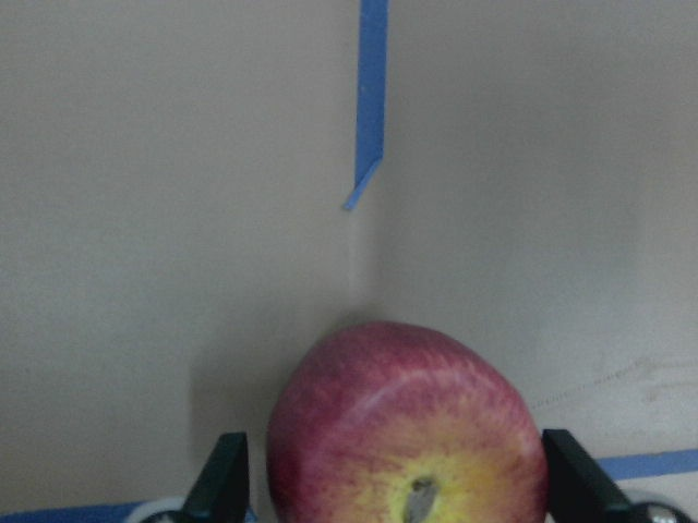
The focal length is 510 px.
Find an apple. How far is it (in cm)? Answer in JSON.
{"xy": [396, 427], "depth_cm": 12.1}
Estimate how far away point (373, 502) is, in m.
0.12
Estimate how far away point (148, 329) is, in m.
0.16
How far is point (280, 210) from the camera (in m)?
0.17
